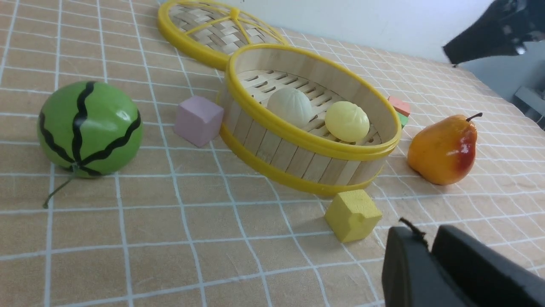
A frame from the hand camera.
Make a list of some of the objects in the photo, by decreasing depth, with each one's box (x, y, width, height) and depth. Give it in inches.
red block: [388, 96, 22, 21]; 23.2 in
woven bamboo steamer lid: [158, 0, 131, 71]; 22.5 in
orange pear: [407, 113, 76, 72]; 18.8 in
white egg: [267, 87, 46, 41]; 16.6 in
round bamboo steamer basket: [217, 44, 184, 152]; 15.1 in
purple cube: [174, 96, 50, 52]; 15.0 in
yellow cube: [324, 190, 58, 53]; 14.0 in
green watermelon toy: [37, 81, 106, 127]; 10.9 in

